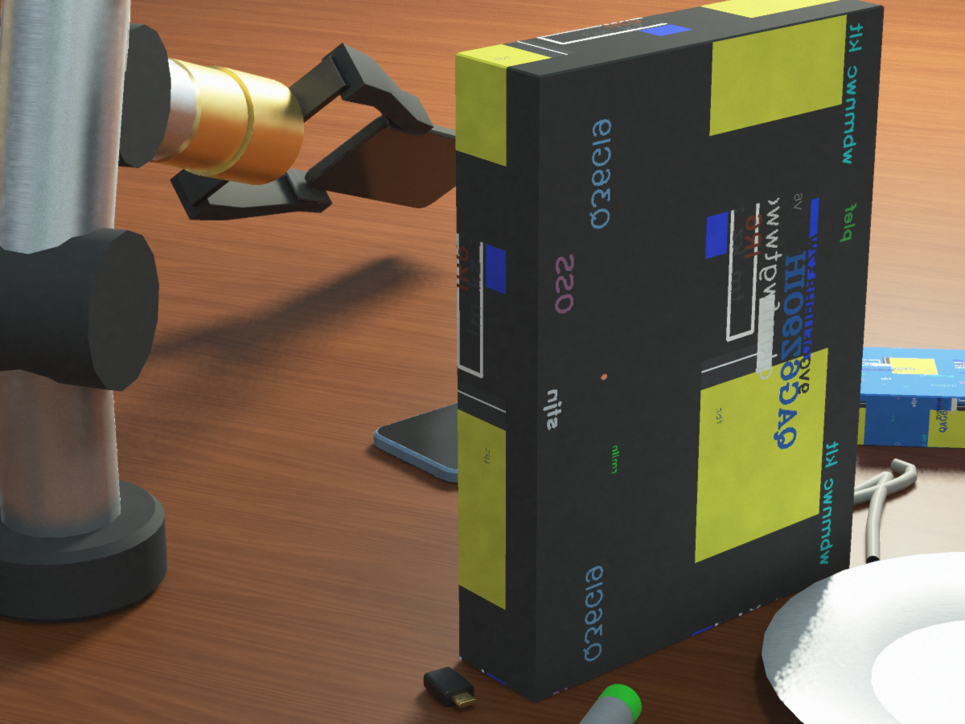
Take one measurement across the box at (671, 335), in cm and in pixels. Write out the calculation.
Real size ≈ 27.5 cm
Edge pixels: (669, 12), (674, 643)
Size in pixels = √((674 − 669)² + (643 − 12)²) = 631 px
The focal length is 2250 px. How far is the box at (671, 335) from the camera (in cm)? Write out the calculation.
Depth = focal length × real size / size in pixels = 2250 × 27.5 / 631 = 98.1 cm
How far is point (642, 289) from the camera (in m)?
0.916
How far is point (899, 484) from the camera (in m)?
1.140
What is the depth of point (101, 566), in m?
1.006
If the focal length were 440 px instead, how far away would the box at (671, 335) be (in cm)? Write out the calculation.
Depth = focal length × real size / size in pixels = 440 × 27.5 / 631 = 19.2 cm
